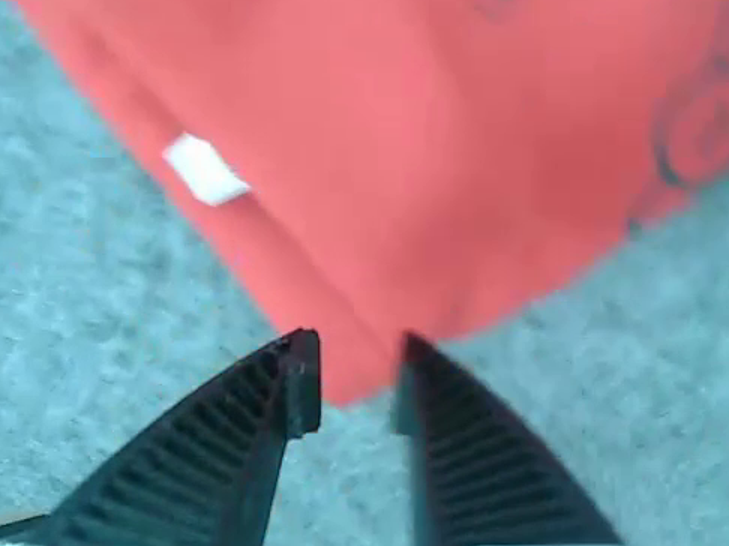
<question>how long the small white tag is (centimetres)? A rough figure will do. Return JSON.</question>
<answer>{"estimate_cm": 2}</answer>
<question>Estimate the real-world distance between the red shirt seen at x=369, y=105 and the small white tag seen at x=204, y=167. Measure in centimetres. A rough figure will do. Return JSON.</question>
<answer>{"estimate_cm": 5}</answer>
